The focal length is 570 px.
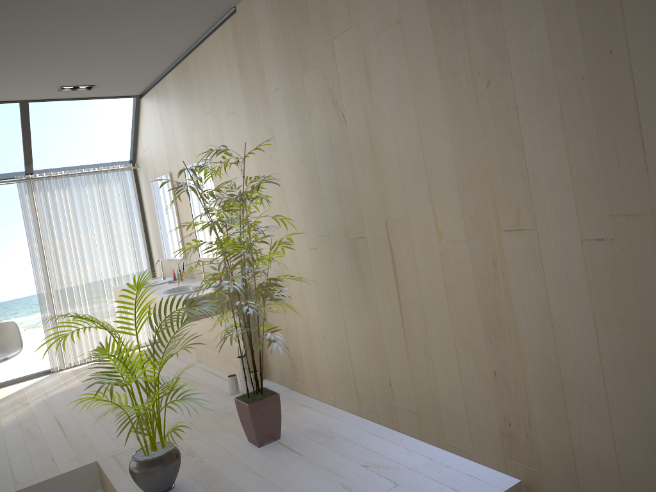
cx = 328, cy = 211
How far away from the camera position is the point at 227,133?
4.38 metres

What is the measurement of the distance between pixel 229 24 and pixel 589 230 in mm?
2982

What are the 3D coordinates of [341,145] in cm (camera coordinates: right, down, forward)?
(7, -37, 316)

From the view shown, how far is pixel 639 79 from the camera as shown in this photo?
1776mm

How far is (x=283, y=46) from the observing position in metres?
3.50

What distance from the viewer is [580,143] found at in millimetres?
1975

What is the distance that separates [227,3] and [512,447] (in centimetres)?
318

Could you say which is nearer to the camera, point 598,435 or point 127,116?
point 598,435

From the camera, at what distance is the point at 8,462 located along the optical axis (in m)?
3.66

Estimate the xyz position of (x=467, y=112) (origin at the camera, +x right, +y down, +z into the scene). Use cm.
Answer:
(58, -42, 237)

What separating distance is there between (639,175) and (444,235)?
0.93 meters

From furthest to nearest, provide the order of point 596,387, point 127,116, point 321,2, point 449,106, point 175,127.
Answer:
1. point 127,116
2. point 175,127
3. point 321,2
4. point 449,106
5. point 596,387

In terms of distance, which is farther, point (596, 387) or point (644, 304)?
point (596, 387)

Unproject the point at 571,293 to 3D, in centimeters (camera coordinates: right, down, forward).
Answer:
(90, 30, 209)

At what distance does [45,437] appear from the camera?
13.2 feet

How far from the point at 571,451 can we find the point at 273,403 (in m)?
1.65

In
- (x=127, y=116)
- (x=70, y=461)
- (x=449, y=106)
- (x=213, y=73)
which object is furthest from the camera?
(x=127, y=116)

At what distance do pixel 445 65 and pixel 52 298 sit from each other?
5.12 meters

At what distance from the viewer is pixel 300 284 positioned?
12.5ft

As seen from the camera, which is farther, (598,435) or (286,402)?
(286,402)

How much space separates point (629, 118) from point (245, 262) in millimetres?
2165

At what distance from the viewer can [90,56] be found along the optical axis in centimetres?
447

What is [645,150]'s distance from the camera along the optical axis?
1.79 metres
